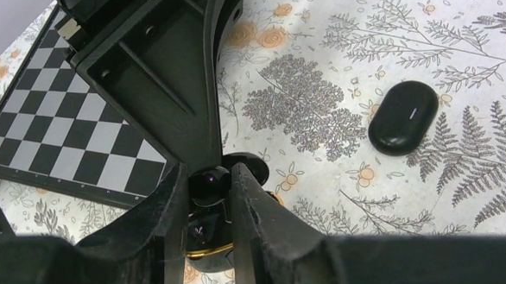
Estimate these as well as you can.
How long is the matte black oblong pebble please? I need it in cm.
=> ~6.5 centimeters.
